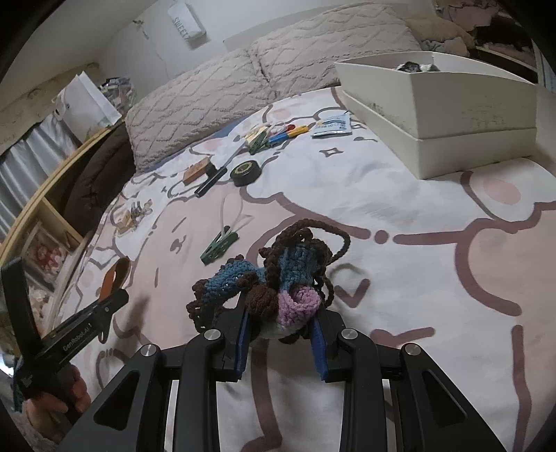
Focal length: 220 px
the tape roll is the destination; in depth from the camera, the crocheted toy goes farther
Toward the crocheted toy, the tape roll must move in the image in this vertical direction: down.
